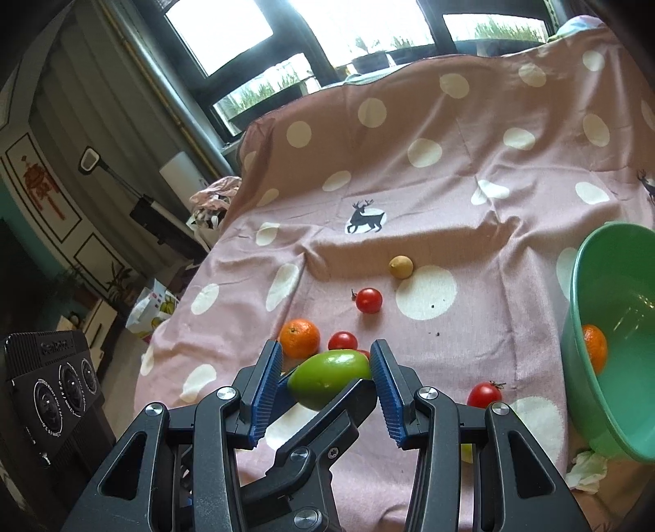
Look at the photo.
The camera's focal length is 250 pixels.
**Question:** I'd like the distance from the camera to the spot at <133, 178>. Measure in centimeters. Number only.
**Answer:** 112.4

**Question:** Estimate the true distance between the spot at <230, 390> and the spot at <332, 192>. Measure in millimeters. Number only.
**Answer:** 463

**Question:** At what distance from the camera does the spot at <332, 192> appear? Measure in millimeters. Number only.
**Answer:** 483

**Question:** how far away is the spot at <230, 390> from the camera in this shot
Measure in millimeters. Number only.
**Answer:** 75

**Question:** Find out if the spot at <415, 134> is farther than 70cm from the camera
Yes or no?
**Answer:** No.

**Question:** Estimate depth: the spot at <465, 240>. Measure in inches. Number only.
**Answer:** 9.7

